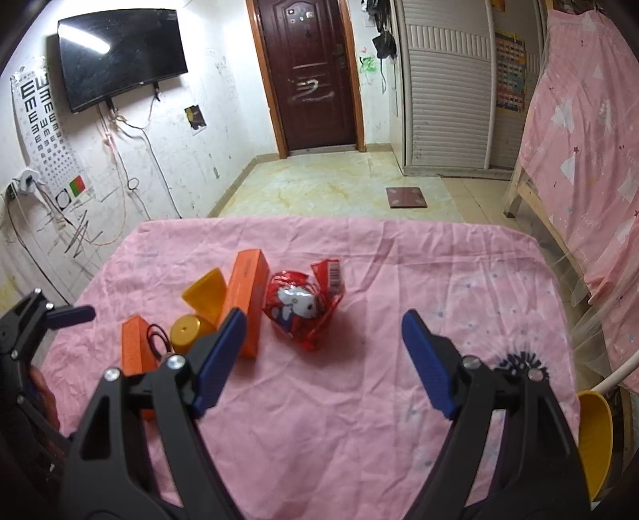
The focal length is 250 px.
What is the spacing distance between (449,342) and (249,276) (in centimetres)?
15.2

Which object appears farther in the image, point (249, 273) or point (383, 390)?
point (249, 273)

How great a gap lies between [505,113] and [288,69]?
2001mm

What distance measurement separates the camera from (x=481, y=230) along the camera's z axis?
20.6 centimetres

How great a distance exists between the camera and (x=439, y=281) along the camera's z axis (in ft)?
0.603

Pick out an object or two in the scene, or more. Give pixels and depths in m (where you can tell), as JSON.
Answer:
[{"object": "white chair rail", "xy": [615, 376]}, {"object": "pink-curtained bed", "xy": [591, 160]}, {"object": "red crumpled snack wrapper", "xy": [306, 306], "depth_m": 0.156}, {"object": "black spiky blot", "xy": [523, 360]}, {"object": "yellow trash bin", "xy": [595, 432]}]

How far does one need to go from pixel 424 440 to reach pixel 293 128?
2.631 m

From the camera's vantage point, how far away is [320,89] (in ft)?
6.678

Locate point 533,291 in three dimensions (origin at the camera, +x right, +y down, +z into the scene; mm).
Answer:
(185, 35, 155)

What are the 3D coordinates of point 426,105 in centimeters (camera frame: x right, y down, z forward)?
(74.6, -106.5, 144.7)

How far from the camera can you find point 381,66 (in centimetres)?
167.8

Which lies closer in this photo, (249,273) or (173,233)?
(249,273)

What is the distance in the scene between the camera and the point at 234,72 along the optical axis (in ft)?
6.006

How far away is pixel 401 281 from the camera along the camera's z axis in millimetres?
191

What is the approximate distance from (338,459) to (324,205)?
5.415 ft

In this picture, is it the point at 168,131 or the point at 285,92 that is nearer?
the point at 168,131

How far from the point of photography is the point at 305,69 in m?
1.903

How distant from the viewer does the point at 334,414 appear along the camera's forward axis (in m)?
0.126
